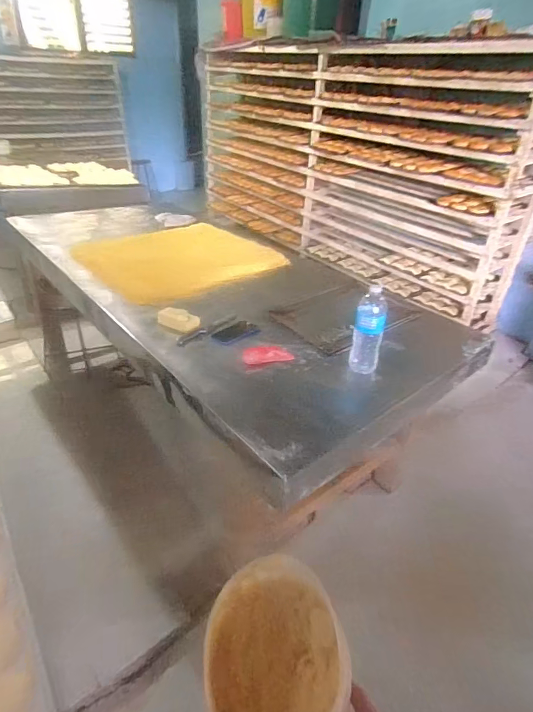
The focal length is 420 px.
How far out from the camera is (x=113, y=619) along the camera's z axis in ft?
4.653

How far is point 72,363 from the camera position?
8.254 feet

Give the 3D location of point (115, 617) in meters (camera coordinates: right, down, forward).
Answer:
(-0.507, 0.874, 1.423)

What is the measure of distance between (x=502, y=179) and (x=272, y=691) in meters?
2.494

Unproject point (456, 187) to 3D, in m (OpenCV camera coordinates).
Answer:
(1.111, -0.982, 2.484)

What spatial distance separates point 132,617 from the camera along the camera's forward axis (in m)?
1.437

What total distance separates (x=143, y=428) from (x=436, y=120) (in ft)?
7.542

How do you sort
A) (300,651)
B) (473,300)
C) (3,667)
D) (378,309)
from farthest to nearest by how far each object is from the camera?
1. (473,300)
2. (378,309)
3. (3,667)
4. (300,651)

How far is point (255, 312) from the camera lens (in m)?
1.522

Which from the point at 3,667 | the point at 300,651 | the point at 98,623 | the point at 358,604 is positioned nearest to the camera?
the point at 300,651

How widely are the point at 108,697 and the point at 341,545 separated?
954 millimetres

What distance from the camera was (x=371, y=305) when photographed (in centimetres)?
116.1

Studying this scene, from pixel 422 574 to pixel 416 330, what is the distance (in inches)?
38.77

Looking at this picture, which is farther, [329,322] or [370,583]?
[370,583]

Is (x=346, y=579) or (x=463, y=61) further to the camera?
(x=463, y=61)

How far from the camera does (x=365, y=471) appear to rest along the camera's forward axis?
179.6 centimetres

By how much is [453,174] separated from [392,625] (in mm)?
2325

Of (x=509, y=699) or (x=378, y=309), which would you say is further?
(x=509, y=699)

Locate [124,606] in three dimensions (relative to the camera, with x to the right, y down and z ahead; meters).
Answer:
(-0.485, 0.855, 1.451)

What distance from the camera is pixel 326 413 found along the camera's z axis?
112.7 cm

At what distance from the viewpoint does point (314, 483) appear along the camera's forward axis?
1.046 m

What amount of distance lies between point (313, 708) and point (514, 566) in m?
1.847

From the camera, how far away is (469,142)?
2308 millimetres
